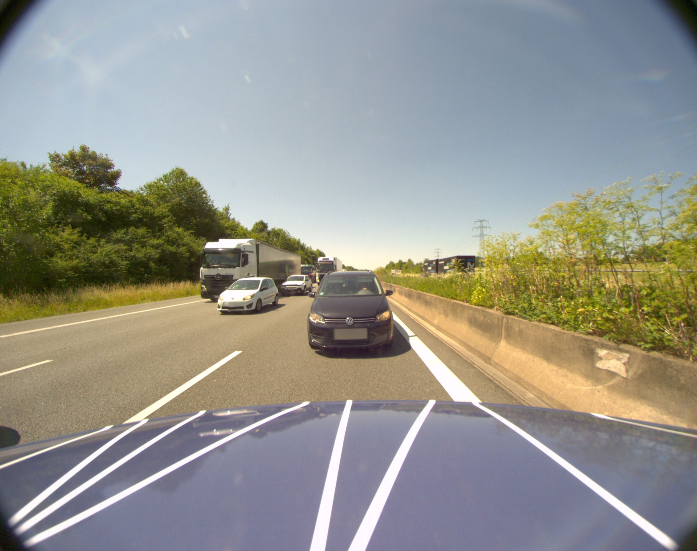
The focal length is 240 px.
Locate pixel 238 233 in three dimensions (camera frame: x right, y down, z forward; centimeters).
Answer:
(-1743, -696, 3813)

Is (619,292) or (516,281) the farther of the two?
(516,281)

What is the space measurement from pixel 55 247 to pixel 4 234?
15.1ft

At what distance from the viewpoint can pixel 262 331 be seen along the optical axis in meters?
7.43

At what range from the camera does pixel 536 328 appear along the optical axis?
11.3 ft

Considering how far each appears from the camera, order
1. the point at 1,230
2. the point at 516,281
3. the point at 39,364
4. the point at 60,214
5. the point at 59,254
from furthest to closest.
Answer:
the point at 60,214
the point at 59,254
the point at 1,230
the point at 39,364
the point at 516,281

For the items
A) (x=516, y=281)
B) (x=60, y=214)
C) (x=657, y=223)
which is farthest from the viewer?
(x=60, y=214)

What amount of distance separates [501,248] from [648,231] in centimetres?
231

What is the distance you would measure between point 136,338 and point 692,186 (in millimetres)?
10702

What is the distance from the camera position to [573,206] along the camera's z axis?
3500mm

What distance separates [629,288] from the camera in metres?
2.60

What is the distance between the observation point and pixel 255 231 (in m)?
60.5

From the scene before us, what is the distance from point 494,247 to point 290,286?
587 inches

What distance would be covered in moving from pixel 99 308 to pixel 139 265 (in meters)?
8.53

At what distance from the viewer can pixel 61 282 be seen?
1378cm

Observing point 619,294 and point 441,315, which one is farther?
point 441,315

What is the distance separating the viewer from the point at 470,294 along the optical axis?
6473 millimetres

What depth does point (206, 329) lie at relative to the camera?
772 centimetres

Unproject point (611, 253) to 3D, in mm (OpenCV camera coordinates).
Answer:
(2768, -266, 2591)

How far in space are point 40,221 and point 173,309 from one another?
29.8 feet

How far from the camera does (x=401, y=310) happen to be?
1114 cm

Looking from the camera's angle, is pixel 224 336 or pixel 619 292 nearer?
pixel 619 292

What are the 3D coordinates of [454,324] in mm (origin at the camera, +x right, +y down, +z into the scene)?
(2546, 1122, 5970)
